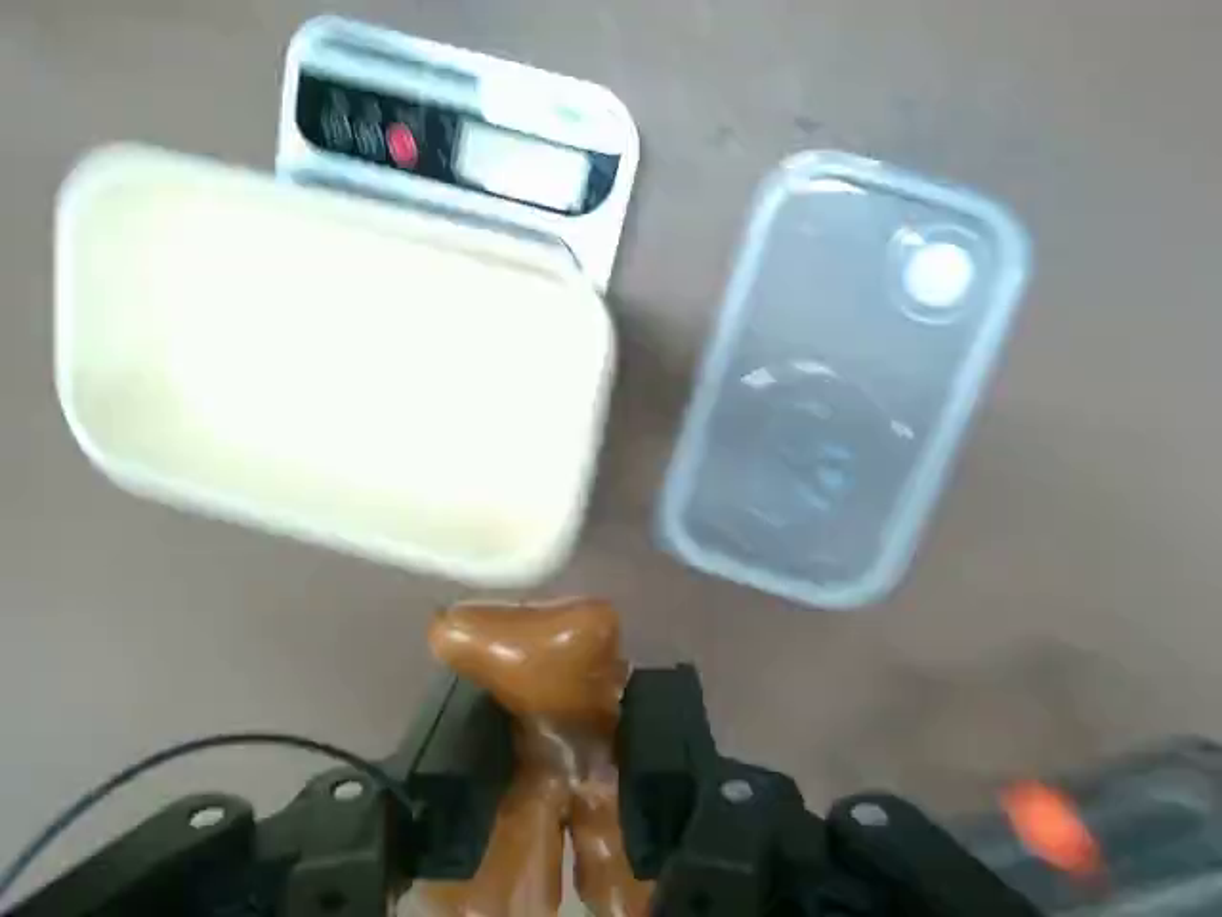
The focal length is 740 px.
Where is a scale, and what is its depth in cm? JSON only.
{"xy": [392, 115], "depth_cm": 30.1}
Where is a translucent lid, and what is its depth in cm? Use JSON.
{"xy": [875, 285], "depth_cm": 31.3}
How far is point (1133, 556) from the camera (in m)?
0.33
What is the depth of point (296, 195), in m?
0.26
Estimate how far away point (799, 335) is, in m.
0.32
